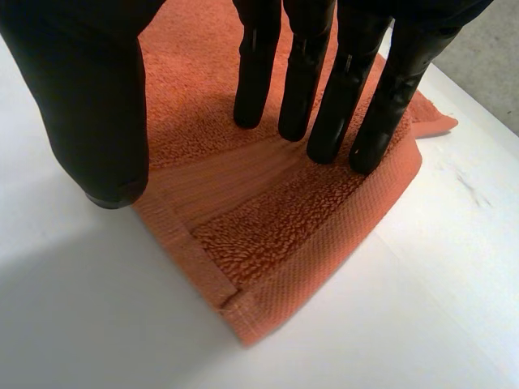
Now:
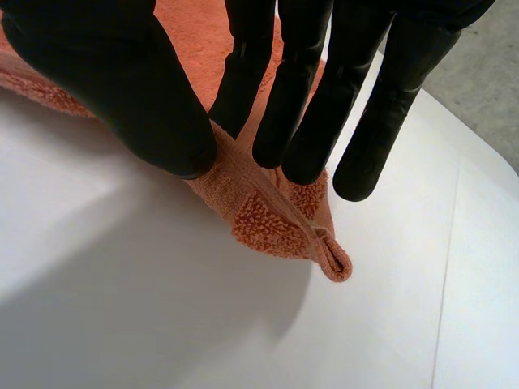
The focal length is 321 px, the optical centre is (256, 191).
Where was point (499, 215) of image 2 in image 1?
out of view
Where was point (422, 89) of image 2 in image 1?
[515, 135]
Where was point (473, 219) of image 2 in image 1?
out of view
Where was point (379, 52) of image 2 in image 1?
[467, 94]
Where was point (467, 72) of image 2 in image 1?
out of view
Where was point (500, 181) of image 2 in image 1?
out of view
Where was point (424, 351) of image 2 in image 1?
out of view
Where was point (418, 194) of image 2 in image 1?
out of view
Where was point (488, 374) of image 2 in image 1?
out of view
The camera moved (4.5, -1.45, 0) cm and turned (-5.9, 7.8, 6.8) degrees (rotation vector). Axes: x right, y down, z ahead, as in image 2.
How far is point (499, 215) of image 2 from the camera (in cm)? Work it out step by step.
Match in image 1: out of view, so can't triangulate
Depth by eye ≈ 36.9 cm
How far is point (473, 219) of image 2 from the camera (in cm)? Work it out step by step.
Match in image 1: out of view, so can't triangulate
Depth by eye ≈ 32.4 cm
